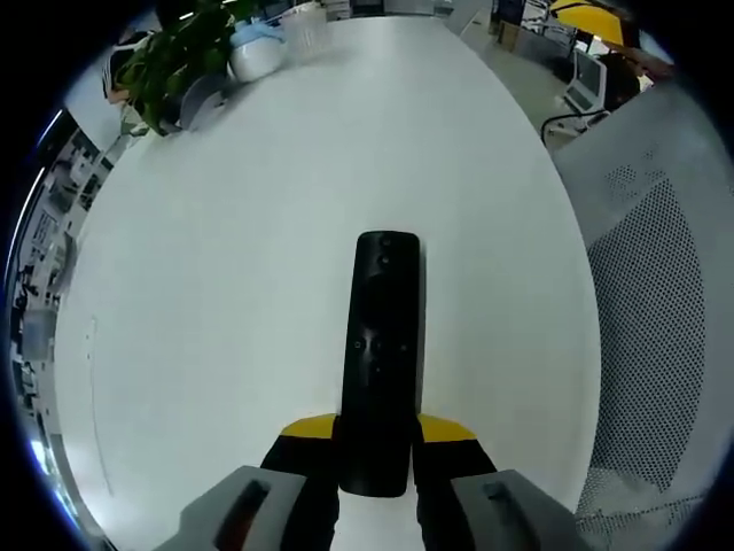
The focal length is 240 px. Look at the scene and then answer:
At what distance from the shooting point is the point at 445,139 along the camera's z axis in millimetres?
188

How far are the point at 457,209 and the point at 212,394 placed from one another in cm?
22.6

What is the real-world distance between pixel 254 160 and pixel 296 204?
0.317ft

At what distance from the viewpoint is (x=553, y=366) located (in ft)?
0.42

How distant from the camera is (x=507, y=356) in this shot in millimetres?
133

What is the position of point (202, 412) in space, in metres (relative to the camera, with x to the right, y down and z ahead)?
(-0.134, 0.089, 0.131)

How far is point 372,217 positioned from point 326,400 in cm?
12.5

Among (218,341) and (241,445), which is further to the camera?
(218,341)

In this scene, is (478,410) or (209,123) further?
(209,123)

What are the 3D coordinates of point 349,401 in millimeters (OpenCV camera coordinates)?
(-15, 52, 111)

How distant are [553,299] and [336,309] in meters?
0.15

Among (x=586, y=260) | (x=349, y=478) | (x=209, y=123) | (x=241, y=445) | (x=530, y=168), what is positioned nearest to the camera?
(x=349, y=478)

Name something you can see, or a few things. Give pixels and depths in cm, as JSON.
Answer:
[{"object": "remote", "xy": [381, 344], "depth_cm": 11.7}]

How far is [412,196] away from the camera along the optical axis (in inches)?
6.67

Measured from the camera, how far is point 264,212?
0.573ft

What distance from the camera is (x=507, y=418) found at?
0.12m

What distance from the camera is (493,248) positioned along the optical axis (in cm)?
15.4

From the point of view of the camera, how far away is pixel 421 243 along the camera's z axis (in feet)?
0.52
